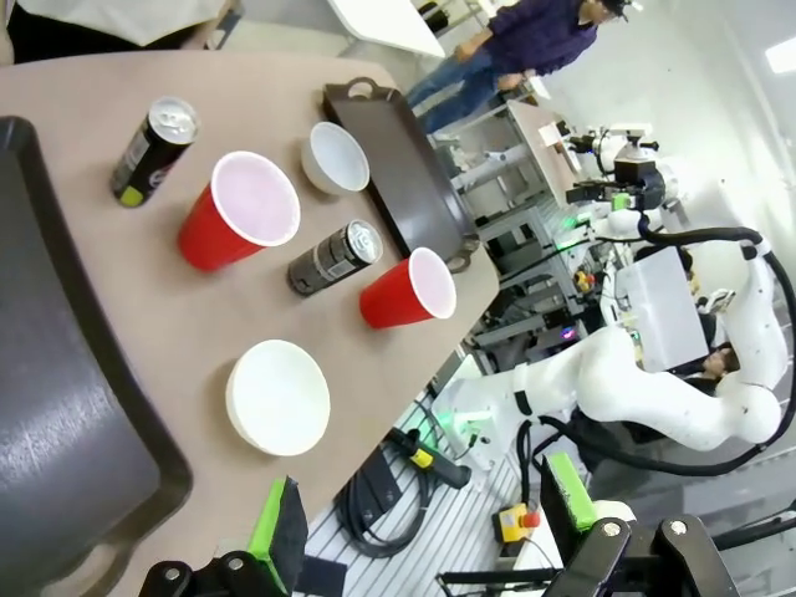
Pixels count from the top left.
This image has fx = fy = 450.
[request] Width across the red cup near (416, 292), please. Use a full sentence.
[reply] Width-wise, the red cup near (416, 292) comes in at 7.8 cm.
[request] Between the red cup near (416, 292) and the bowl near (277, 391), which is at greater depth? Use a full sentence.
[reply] Comparing the bowl near (277, 391) and the red cup near (416, 292), the more distant object is the red cup.
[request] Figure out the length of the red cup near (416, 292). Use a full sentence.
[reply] Lengthwise, the red cup near (416, 292) comes in at around 12.7 cm.
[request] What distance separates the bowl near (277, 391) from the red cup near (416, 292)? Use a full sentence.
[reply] The distance of the bowl near (277, 391) from the red cup near (416, 292) is about 20.9 cm.
